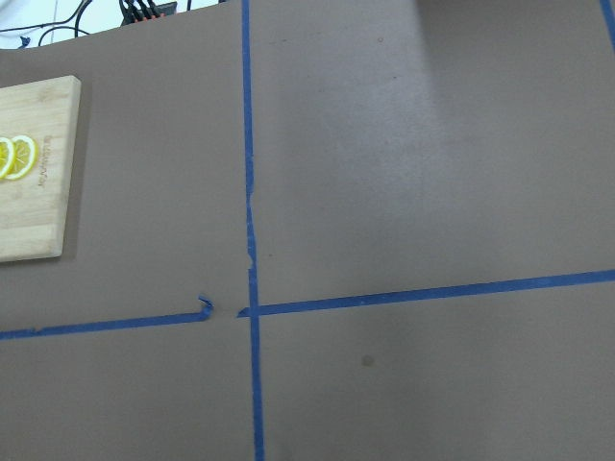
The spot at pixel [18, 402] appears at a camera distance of 49 centimetres.
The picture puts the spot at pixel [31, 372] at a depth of 50 centimetres.
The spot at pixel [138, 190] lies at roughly 53 centimetres from the camera.
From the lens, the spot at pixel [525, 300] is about 41 centimetres away.
